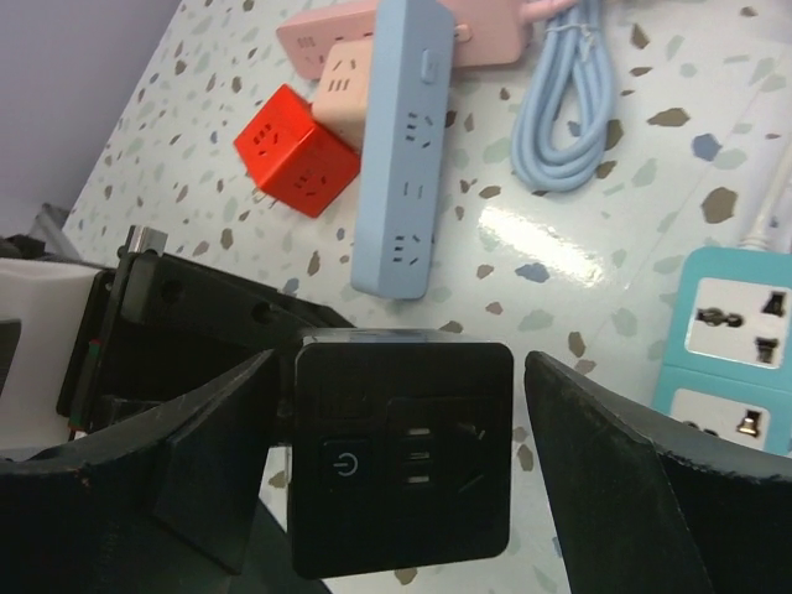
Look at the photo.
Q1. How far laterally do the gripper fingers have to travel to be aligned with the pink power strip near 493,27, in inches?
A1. 2.0 inches to the right.

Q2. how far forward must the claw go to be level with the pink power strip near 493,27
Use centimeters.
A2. Around 22.3 centimeters.

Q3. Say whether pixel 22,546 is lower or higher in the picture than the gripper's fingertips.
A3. Lower.

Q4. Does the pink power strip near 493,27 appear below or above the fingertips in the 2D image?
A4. Above.

